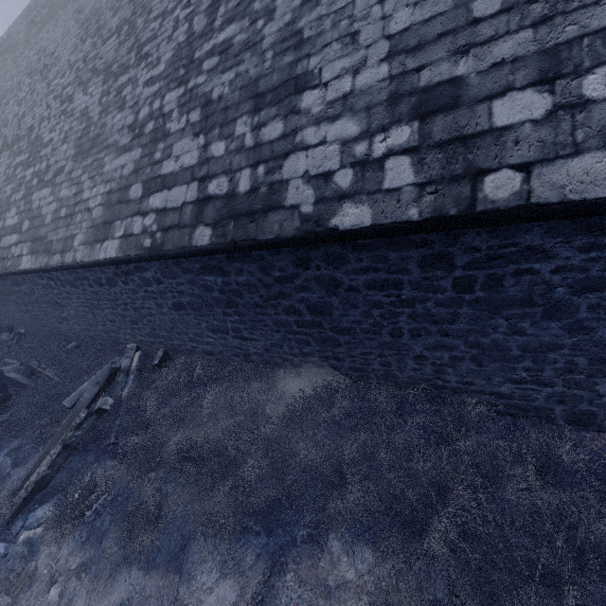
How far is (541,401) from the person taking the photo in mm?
3443

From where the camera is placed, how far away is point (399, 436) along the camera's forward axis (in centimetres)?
382

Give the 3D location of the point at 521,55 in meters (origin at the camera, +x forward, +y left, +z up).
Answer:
(2.32, -1.67, 1.89)

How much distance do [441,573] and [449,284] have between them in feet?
8.77

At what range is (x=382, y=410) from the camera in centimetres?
392

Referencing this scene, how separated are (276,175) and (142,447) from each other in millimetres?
4684

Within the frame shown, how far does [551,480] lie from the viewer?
3.07 m

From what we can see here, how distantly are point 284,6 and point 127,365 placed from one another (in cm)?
693

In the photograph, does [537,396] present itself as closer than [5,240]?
Yes

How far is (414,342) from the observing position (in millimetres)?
3666

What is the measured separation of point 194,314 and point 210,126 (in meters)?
2.98

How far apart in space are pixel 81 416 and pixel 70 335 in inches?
190

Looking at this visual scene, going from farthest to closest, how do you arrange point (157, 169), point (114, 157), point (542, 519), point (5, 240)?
1. point (5, 240)
2. point (114, 157)
3. point (157, 169)
4. point (542, 519)

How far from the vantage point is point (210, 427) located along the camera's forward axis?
4797 millimetres

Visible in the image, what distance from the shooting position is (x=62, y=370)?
25.5ft

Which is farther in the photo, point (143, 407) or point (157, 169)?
point (143, 407)

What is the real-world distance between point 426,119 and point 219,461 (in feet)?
15.2

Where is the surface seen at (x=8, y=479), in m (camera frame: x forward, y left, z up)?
(5.65, 5.50, -3.29)

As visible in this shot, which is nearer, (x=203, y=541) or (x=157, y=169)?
(x=203, y=541)

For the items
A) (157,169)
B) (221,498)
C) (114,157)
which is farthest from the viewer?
(114,157)

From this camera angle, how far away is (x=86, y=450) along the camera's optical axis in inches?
223

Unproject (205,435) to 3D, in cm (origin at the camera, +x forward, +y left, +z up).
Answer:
(478, 153, -208)

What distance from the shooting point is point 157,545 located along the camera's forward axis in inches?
153
